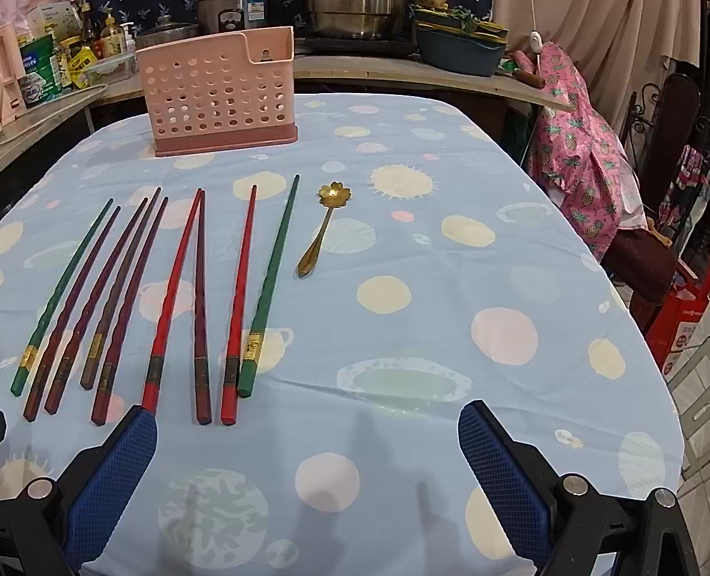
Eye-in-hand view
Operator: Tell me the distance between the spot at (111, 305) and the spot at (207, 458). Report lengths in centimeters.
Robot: 13.8 centimeters.
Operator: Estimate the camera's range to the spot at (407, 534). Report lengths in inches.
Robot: 5.4 inches.
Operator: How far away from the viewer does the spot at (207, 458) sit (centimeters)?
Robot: 15.6 centimeters.
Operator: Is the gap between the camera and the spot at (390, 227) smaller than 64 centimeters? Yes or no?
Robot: Yes.
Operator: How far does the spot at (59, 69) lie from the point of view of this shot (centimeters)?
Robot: 66.6 centimeters.
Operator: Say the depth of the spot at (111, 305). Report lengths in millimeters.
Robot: 220 millimeters.
